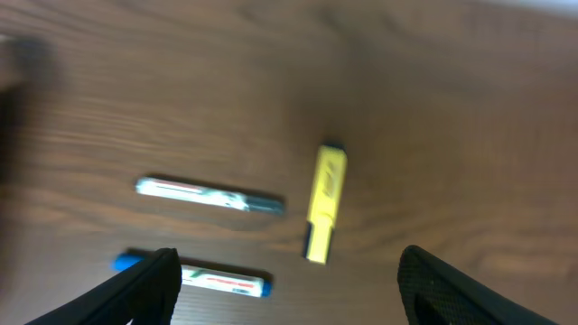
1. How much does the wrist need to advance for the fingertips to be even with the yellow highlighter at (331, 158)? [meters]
0.195 meters
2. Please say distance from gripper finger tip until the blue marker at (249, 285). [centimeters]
18.1 centimeters
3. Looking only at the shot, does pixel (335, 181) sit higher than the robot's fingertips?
yes
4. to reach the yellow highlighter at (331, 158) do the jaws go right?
yes
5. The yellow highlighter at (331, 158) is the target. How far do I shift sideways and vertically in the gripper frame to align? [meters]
right 0.044 meters, down 0.047 meters
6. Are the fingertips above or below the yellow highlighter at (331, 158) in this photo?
below
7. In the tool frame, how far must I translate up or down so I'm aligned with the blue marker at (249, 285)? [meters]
down 0.135 meters
